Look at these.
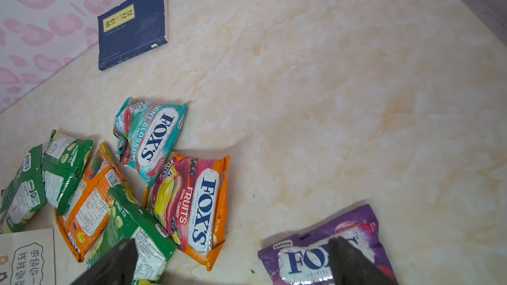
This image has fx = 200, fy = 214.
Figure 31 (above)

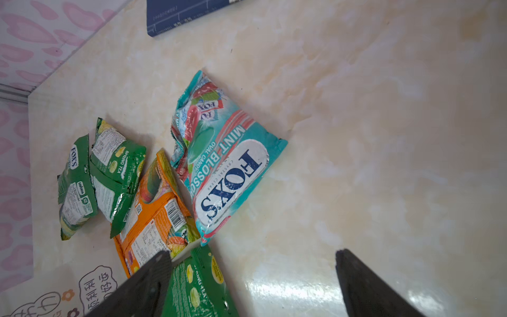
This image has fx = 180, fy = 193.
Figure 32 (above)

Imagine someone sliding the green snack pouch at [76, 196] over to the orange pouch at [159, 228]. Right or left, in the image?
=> Right
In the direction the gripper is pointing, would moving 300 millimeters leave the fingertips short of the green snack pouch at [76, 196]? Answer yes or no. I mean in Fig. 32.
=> No
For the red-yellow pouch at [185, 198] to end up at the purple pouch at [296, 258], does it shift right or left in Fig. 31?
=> Right
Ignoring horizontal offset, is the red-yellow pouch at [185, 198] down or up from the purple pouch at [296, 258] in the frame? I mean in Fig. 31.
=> Up
